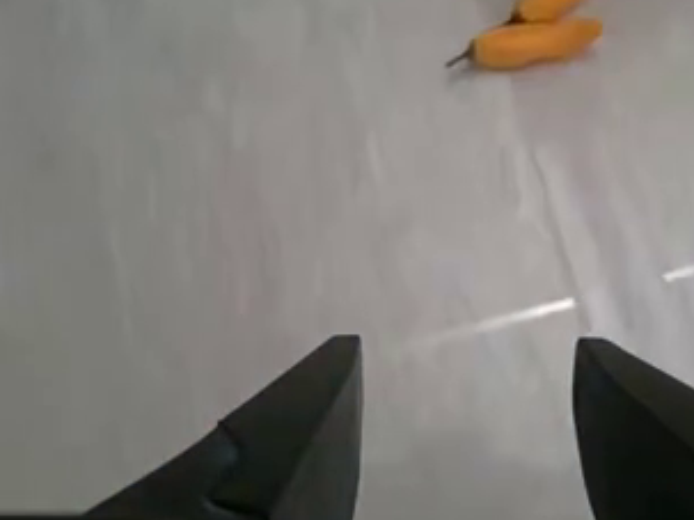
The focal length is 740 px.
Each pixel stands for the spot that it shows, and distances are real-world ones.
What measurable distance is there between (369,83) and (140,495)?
28.3 cm

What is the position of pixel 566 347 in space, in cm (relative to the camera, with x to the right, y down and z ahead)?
(8.7, 3.4, 28.6)

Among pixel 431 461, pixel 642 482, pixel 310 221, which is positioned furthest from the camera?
pixel 310 221

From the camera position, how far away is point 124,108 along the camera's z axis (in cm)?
33.9

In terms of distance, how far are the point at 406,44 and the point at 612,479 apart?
0.891 ft

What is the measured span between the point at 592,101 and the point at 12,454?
0.915 ft

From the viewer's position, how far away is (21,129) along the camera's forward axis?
34.3 cm

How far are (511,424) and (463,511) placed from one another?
3.7cm

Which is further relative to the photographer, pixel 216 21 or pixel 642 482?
pixel 216 21

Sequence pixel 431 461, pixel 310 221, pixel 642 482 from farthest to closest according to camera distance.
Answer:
pixel 310 221 → pixel 431 461 → pixel 642 482

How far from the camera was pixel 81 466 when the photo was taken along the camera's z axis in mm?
300

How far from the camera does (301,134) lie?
0.325 metres

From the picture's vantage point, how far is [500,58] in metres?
0.314

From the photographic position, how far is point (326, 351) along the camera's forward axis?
0.326ft

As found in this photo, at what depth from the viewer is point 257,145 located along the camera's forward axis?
326mm

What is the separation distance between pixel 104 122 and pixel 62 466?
14.7 centimetres

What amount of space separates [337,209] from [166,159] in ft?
0.264

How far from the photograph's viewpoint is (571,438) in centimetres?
27.7

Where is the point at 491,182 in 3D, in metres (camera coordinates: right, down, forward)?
(0.061, -0.033, 0.308)

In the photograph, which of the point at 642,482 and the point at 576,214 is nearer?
the point at 642,482

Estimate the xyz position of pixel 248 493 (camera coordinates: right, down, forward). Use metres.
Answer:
(-0.008, 0.019, 0.063)

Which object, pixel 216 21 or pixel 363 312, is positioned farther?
pixel 216 21

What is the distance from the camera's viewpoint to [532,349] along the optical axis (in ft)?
0.943
